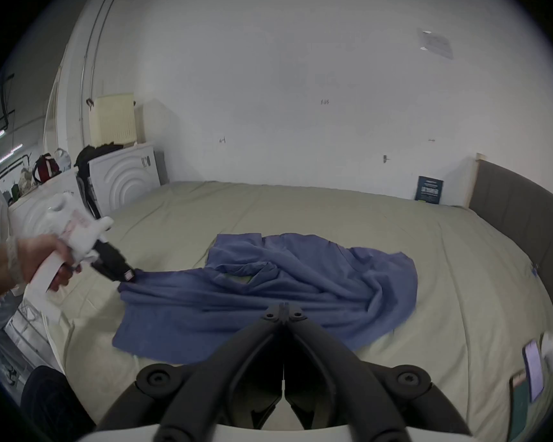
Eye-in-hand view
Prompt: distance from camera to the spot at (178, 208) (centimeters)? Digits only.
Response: 72.8

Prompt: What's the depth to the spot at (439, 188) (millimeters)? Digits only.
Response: 763

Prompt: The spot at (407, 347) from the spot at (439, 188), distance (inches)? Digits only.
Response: 39.6

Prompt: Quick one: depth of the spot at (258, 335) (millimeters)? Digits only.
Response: 71

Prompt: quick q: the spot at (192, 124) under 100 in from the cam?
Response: Yes.

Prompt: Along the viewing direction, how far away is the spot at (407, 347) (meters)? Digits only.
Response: 0.191

